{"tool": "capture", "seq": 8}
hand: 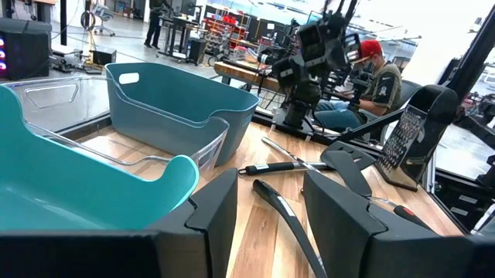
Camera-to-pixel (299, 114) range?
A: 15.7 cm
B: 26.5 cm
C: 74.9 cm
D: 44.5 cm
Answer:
C
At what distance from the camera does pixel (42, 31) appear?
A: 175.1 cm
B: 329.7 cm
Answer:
B
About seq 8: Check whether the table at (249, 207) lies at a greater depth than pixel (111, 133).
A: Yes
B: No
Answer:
B
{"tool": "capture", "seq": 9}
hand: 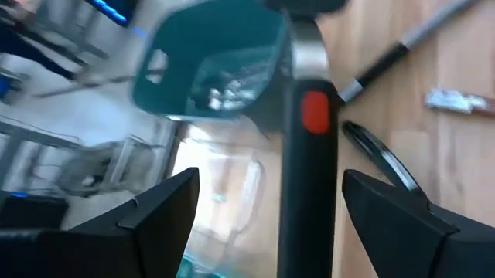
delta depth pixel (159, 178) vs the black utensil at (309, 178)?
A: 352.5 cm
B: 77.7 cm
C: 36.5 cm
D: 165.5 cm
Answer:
C
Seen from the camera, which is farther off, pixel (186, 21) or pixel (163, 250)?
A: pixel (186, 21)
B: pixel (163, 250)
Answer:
A
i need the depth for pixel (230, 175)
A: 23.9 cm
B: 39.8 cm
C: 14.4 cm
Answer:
B
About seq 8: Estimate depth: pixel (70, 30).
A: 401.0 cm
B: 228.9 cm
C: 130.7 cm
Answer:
A
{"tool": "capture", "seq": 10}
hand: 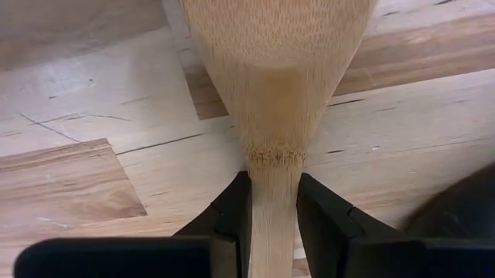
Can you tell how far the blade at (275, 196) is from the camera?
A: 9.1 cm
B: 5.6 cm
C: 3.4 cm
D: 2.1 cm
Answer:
A
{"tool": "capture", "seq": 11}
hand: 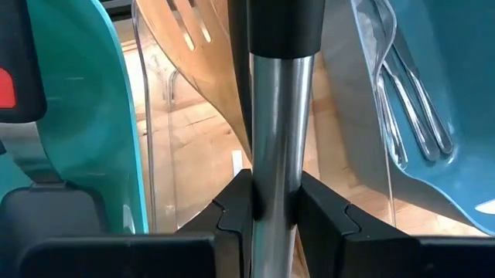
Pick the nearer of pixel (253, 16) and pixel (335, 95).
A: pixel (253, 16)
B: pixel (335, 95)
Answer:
A
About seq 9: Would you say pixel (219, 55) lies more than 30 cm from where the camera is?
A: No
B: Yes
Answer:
B
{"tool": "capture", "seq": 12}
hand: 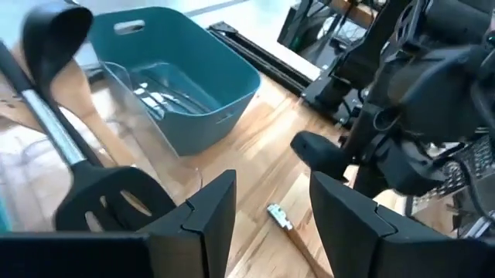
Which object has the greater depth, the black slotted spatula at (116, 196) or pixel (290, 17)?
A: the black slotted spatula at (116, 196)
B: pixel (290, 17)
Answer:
B
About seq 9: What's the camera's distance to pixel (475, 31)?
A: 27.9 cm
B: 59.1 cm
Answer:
A
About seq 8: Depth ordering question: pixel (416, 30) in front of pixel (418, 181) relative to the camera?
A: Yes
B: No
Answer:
B
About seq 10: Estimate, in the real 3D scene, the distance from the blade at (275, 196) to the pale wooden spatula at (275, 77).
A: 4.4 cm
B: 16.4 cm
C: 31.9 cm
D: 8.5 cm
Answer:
A
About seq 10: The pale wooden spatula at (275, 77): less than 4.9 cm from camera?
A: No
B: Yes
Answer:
A
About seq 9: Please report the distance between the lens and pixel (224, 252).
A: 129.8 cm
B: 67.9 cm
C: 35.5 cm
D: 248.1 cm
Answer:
C
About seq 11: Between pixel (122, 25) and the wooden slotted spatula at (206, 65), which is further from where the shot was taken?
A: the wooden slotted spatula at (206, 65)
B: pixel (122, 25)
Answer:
B
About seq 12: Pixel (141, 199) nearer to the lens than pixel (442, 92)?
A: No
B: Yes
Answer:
A
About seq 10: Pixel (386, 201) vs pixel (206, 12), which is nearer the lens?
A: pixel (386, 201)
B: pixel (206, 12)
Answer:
B
